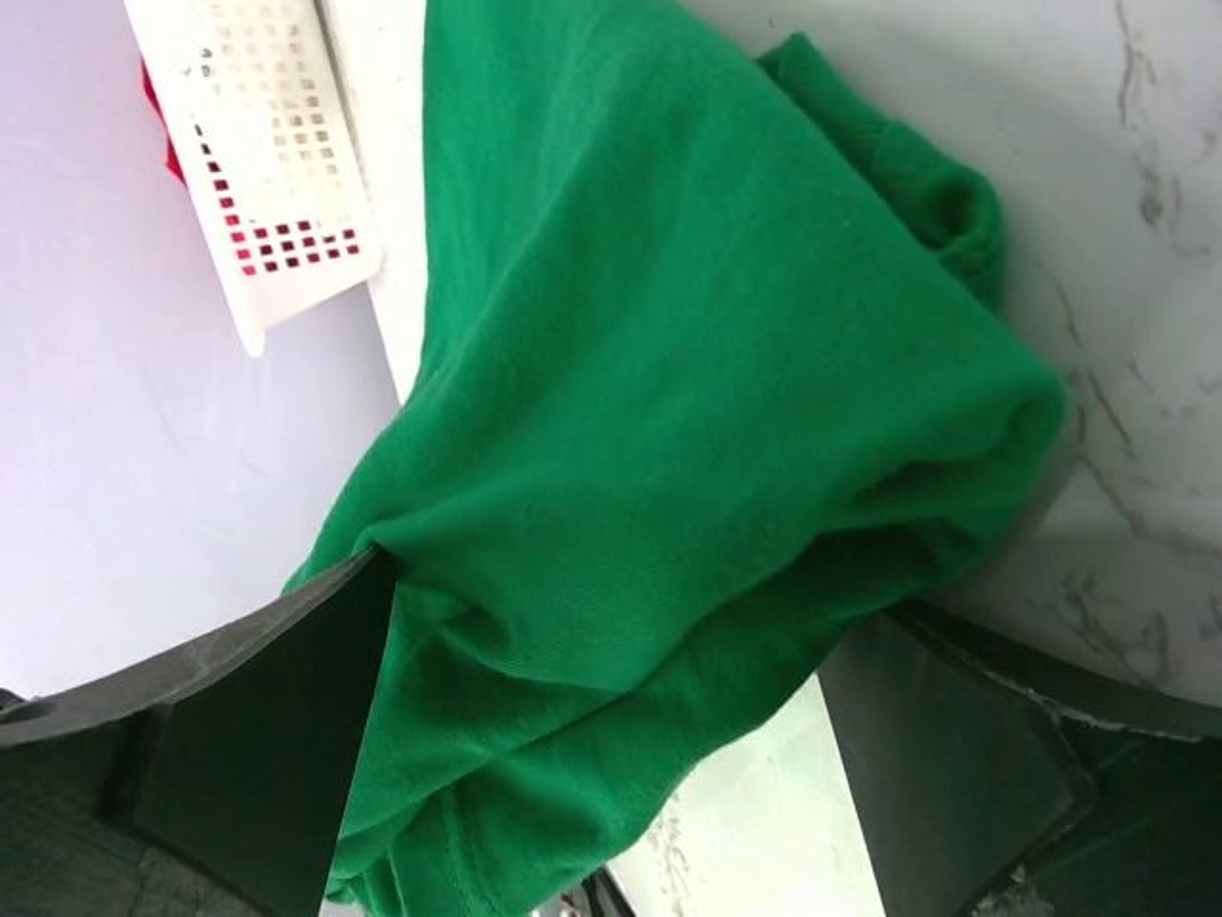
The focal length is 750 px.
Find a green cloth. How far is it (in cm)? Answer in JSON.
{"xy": [718, 415], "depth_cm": 10.4}
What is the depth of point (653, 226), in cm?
11.8
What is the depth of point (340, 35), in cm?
44.3
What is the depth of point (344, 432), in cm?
75.4
